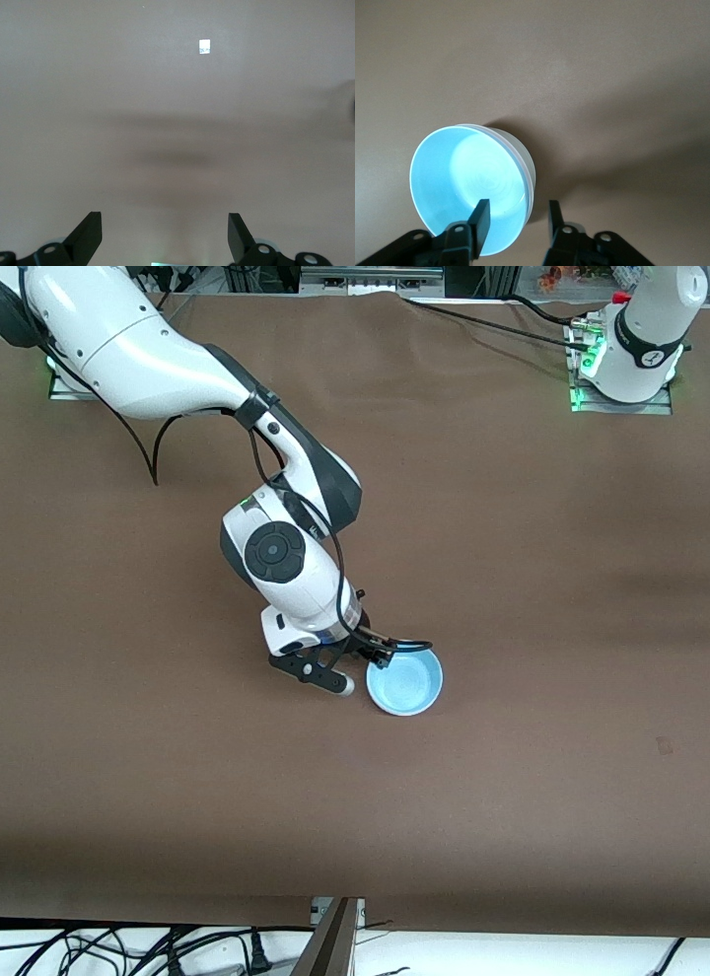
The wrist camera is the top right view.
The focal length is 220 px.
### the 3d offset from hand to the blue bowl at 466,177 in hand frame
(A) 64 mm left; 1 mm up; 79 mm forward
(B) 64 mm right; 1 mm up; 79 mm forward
(A) 64 mm left; 1 mm up; 79 mm forward

